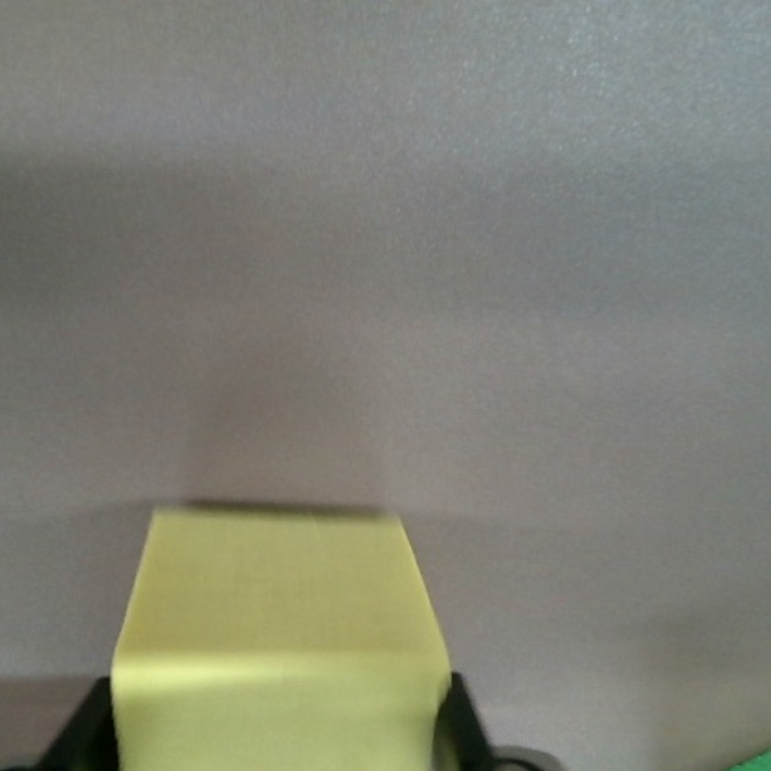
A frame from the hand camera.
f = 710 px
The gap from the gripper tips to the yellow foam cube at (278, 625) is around 3.5cm.
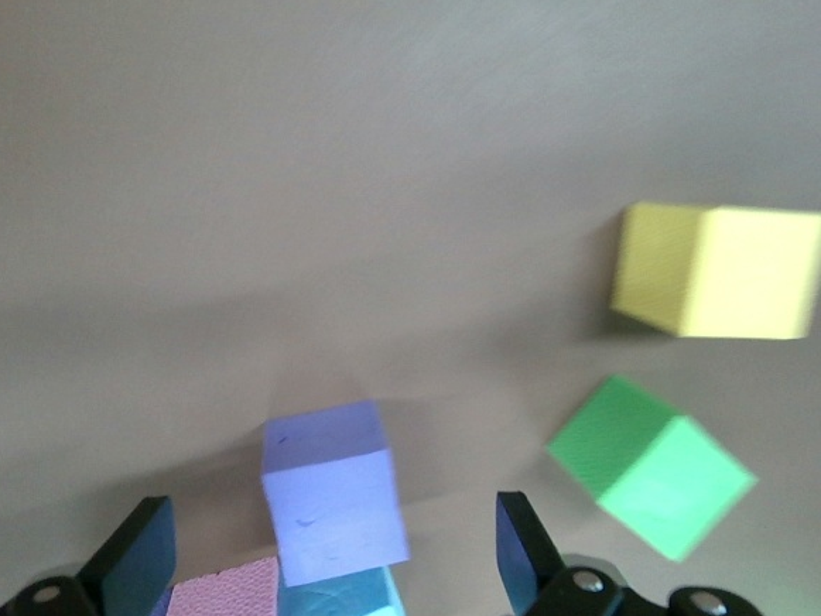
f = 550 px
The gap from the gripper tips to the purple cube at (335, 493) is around 8.0cm.
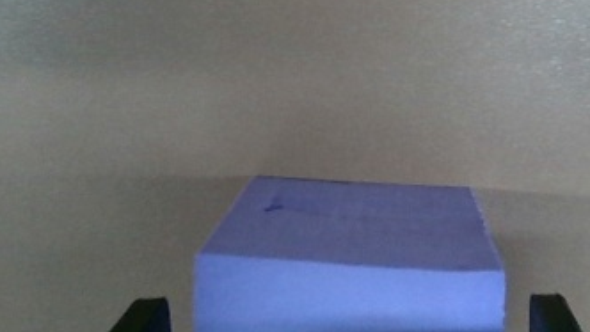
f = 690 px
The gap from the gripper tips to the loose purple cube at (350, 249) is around 3.7cm.
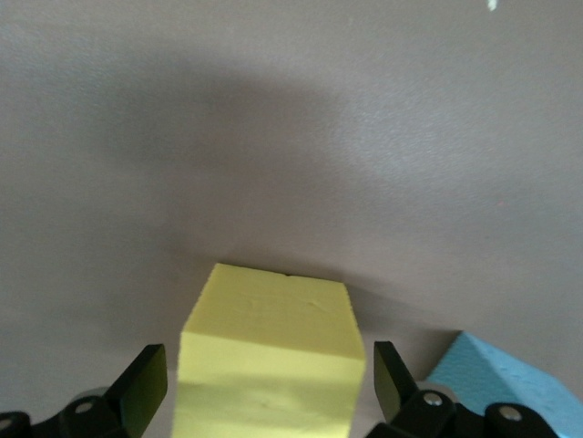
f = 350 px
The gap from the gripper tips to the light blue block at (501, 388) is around 9.9cm.
